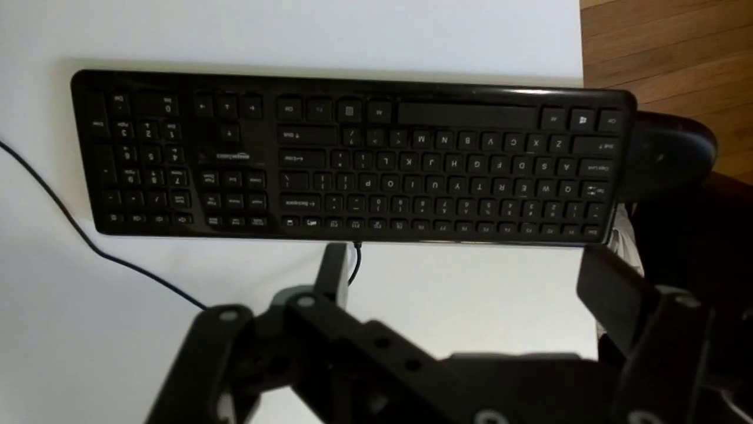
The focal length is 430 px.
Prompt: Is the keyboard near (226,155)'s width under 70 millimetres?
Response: no

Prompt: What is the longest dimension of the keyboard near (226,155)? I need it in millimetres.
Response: It's 447 millimetres long.

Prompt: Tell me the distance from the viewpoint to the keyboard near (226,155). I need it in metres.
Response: Approximately 0.36 metres.

